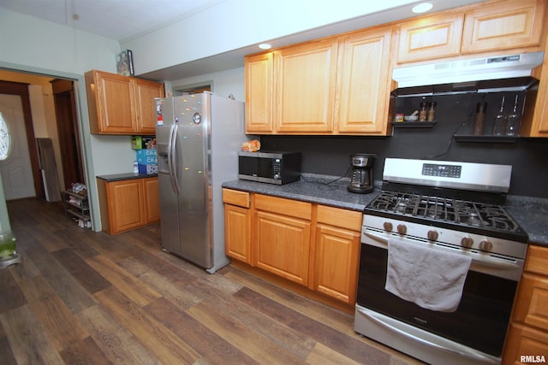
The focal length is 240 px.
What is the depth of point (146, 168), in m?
3.643
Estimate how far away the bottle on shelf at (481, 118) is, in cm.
169.5
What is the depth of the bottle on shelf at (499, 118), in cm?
166.0
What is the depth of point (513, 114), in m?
1.614
